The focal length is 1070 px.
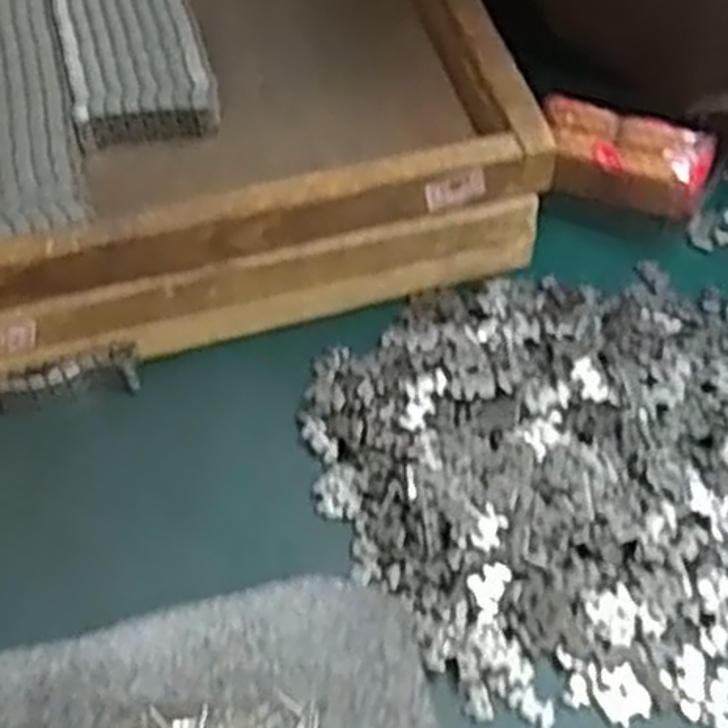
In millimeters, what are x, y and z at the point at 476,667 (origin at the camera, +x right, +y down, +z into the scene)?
(42, 113, 386)

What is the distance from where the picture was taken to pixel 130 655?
1.283 feet

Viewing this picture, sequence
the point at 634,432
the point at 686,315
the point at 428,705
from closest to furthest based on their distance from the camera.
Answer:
the point at 428,705 → the point at 634,432 → the point at 686,315

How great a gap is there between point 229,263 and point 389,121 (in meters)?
0.107

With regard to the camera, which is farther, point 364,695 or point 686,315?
point 686,315

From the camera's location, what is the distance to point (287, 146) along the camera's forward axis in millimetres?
496

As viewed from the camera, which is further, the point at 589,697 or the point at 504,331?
the point at 504,331

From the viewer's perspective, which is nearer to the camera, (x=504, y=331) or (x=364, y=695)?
(x=364, y=695)

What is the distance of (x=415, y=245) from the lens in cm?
47.0

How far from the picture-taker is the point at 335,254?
459 millimetres

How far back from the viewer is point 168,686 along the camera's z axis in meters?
0.384

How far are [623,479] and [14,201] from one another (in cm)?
27.1

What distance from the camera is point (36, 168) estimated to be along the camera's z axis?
1.489ft

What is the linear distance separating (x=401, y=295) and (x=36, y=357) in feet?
0.555

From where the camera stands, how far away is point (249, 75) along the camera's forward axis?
0.524 m

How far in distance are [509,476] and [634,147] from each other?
177 mm

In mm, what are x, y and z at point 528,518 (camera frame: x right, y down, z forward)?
(63, 60, 409)

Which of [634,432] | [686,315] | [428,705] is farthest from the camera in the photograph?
[686,315]

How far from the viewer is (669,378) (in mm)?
447

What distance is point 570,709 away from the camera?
0.383m

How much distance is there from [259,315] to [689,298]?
19.8 centimetres

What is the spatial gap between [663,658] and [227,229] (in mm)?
237

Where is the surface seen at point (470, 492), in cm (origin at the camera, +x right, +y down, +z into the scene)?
(4.1, 5.1, 41.5)
